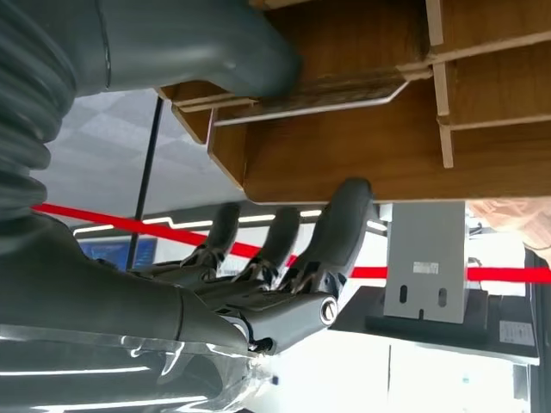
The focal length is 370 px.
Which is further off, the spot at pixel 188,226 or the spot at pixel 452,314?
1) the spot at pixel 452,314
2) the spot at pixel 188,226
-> 2) the spot at pixel 188,226
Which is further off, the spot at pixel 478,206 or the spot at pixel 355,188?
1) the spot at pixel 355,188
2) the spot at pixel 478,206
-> 2) the spot at pixel 478,206
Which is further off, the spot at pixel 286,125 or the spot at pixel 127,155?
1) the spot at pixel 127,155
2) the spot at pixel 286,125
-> 1) the spot at pixel 127,155
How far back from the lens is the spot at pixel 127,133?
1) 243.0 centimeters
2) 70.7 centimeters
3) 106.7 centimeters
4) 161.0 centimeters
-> 1) 243.0 centimeters
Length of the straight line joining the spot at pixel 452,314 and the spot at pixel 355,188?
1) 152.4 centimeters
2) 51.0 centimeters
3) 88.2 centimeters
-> 3) 88.2 centimeters
